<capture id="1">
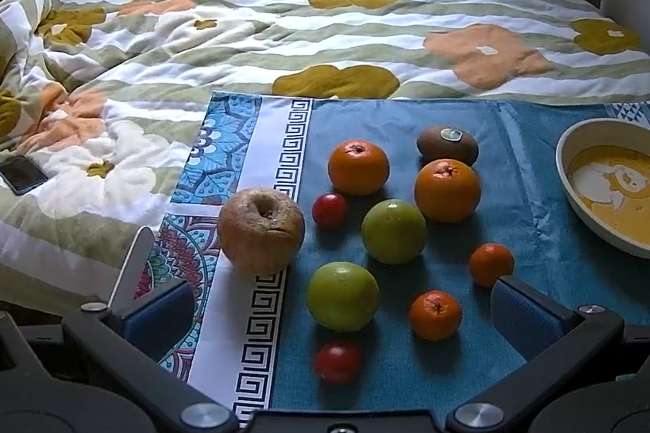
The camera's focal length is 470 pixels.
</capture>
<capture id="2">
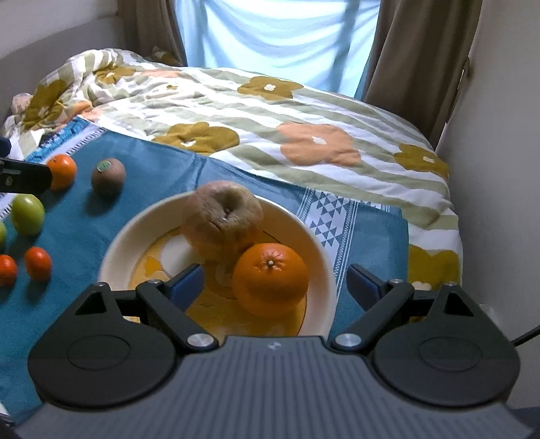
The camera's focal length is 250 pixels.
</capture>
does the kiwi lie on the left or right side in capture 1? right
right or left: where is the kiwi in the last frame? left
